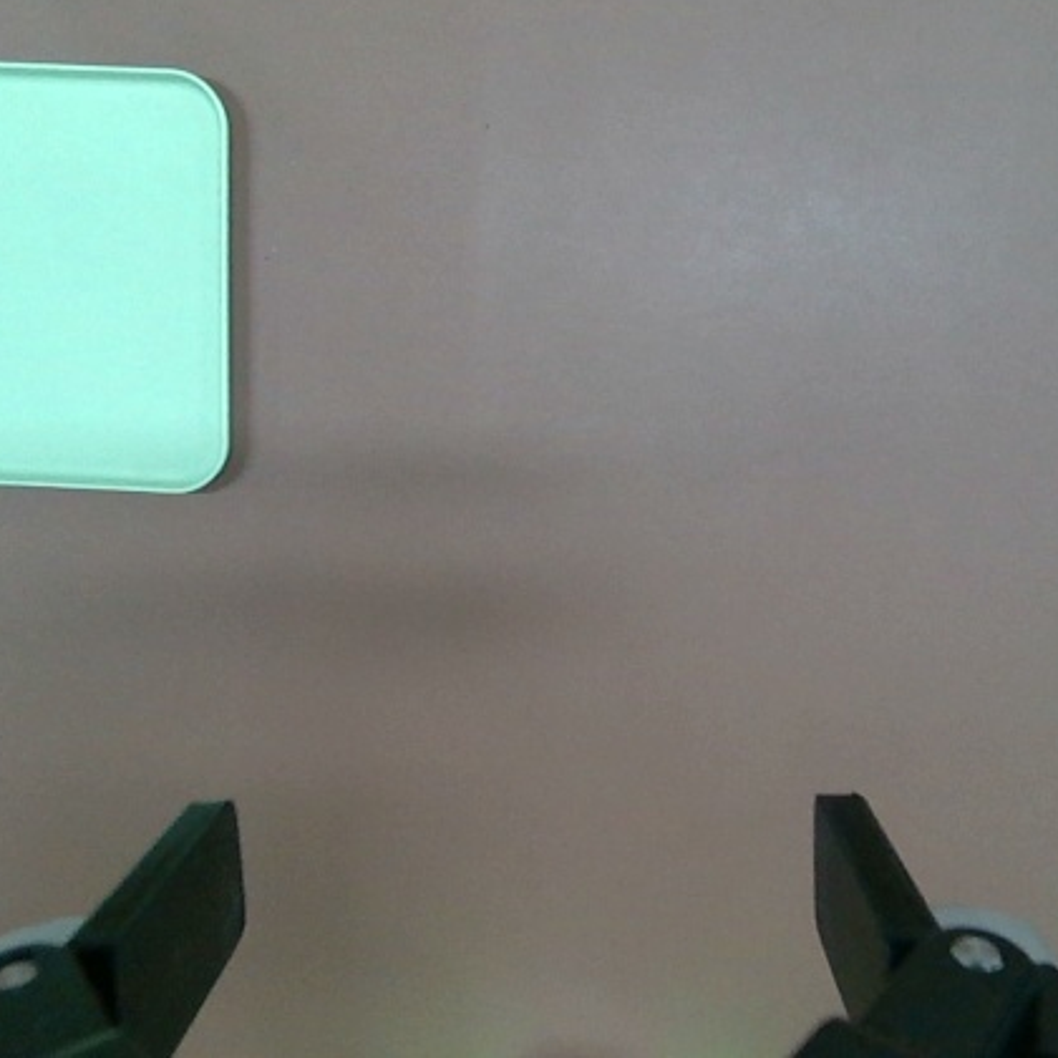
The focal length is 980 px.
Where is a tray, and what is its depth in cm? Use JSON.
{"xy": [8, 227], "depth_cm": 62.0}
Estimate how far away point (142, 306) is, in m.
0.62
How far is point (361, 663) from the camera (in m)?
0.66
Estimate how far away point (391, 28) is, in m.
0.60
